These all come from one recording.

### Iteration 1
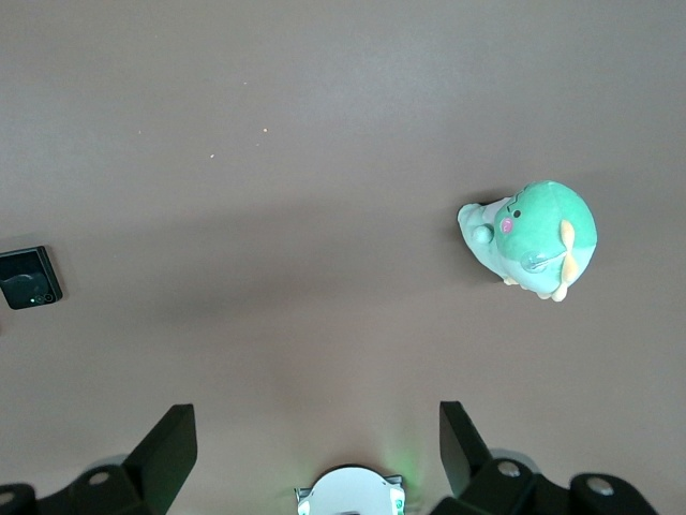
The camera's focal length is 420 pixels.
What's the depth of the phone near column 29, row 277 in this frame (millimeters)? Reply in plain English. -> Around 583 millimeters.
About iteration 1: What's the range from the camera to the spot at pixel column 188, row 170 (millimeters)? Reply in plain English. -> That's 565 millimeters.

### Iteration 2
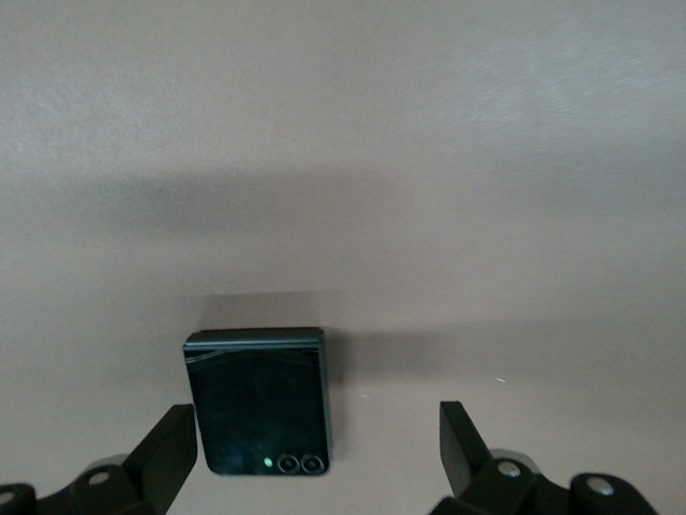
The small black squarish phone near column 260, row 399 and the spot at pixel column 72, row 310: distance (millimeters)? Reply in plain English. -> Close to 115 millimeters.
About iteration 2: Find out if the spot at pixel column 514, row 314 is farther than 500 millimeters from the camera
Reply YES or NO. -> NO

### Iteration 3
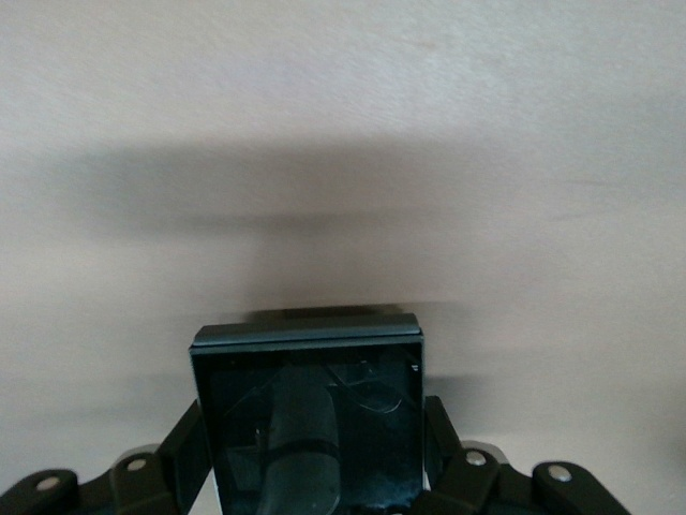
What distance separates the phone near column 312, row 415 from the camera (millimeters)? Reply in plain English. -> 134 millimeters.

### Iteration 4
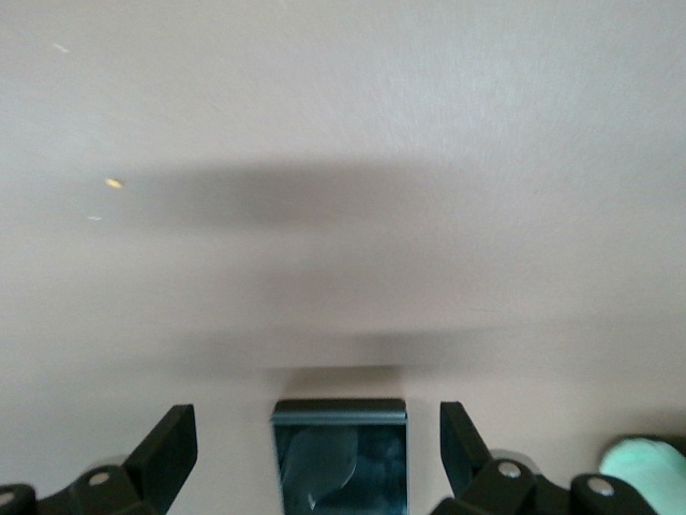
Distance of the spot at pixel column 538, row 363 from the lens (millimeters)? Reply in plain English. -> That's 217 millimeters.
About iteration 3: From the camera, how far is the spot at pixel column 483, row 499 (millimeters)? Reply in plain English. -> It's roughly 90 millimeters from the lens.

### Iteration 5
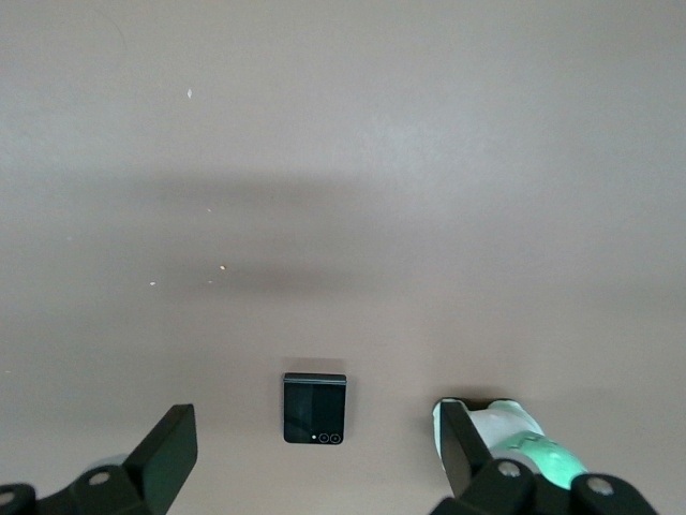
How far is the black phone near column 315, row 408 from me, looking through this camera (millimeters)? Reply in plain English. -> Approximately 476 millimeters.
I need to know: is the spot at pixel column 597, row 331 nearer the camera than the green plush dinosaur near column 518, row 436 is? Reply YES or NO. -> NO
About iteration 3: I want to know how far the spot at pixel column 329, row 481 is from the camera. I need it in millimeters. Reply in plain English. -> 137 millimeters.
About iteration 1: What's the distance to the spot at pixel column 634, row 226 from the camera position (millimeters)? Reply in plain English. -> 610 millimeters.
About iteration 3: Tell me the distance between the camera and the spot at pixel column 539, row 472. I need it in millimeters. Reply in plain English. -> 101 millimeters or so.
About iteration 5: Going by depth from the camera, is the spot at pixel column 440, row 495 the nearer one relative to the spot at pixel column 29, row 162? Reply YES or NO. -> NO
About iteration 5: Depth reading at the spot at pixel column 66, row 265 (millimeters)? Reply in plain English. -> That's 451 millimeters.
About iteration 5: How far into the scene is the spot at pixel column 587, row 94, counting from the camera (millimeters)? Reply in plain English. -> Approximately 419 millimeters.
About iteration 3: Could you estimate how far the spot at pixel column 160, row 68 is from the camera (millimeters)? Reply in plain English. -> Its depth is about 124 millimeters.
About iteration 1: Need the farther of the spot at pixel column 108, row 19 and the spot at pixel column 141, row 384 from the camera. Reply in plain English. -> The spot at pixel column 141, row 384.
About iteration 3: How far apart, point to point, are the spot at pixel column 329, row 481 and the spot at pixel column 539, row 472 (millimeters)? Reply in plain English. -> That's roughly 68 millimeters.
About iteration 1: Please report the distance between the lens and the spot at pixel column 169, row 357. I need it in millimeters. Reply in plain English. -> Close to 641 millimeters.
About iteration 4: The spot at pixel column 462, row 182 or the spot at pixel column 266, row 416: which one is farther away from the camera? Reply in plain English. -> The spot at pixel column 266, row 416 is deeper.
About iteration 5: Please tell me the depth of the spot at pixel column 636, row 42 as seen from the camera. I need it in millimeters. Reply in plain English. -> Around 409 millimeters.
